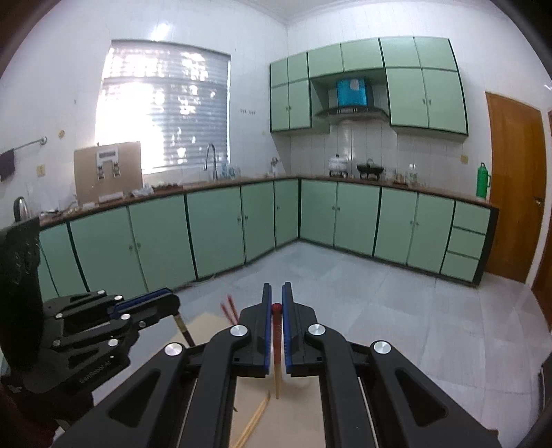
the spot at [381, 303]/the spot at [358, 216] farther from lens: spot at [358, 216]
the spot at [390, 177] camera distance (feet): 5.8
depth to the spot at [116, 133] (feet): 4.0
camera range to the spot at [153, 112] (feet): 4.7
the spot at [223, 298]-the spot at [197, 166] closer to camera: spot at [223, 298]
